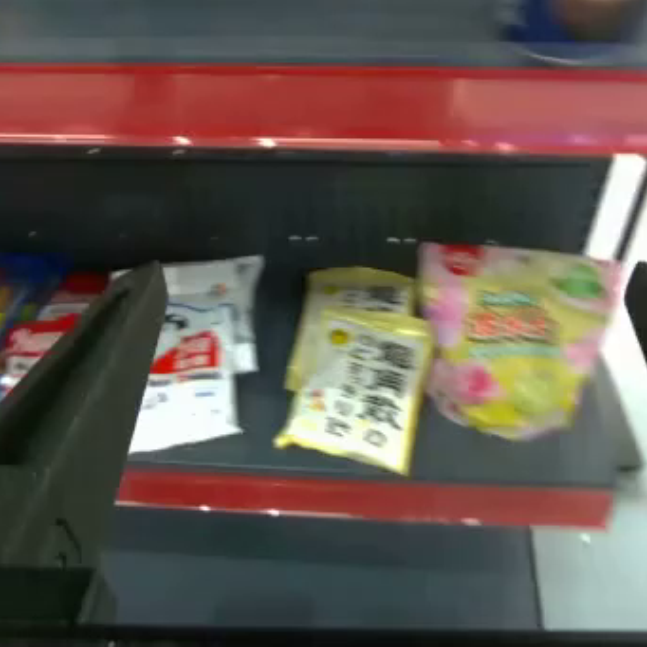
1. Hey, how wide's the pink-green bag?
15.5 cm
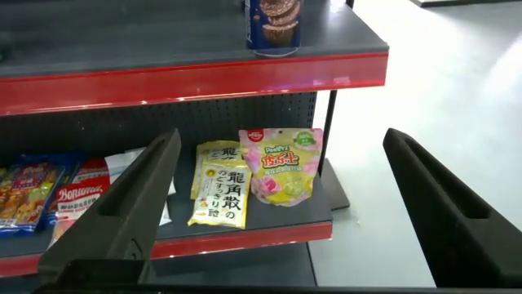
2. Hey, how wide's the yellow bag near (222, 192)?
12.1 cm
